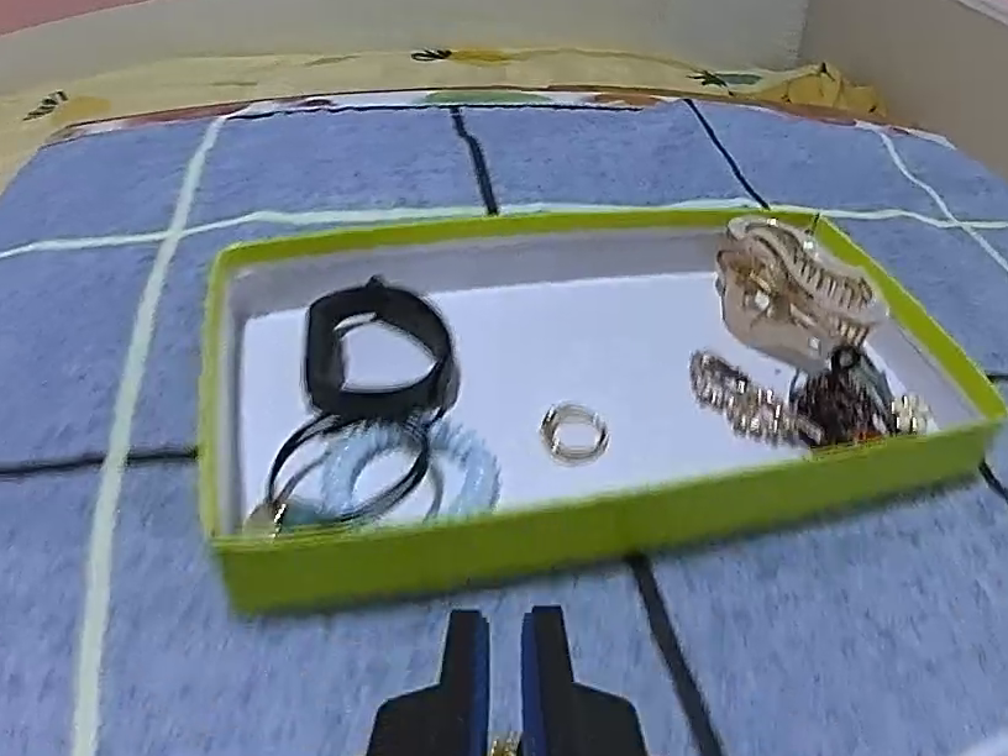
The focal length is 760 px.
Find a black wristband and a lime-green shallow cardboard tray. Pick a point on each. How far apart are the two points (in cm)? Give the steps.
Black wristband: pixel (371, 302), depth: about 28.8 cm
Lime-green shallow cardboard tray: pixel (302, 568), depth: about 18.9 cm
Difference across the image: about 8.6 cm
Depth difference = 28.8 - 18.9 = 9.9 cm
Total distance = sqrt(difference across the image^2 + depth difference^2) = sqrt(8.6^2 + 9.9^2) = 13.1 cm
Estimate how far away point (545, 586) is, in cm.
21.5
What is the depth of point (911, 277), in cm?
37.3
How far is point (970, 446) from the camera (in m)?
0.244
